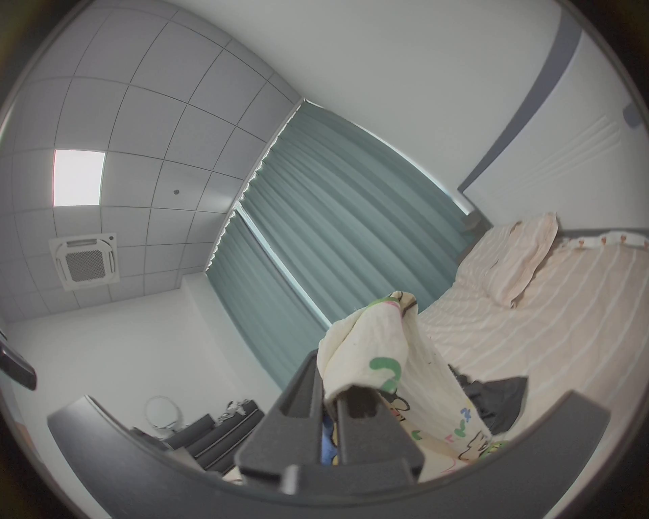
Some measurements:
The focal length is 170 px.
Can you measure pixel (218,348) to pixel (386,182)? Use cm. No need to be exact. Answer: around 312 centimeters
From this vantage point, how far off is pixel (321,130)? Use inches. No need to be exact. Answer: around 67 inches
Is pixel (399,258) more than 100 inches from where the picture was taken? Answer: nope
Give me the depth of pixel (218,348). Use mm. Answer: around 2263 millimeters
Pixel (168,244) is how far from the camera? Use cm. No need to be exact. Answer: around 200 centimeters
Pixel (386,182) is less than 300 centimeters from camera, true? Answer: yep
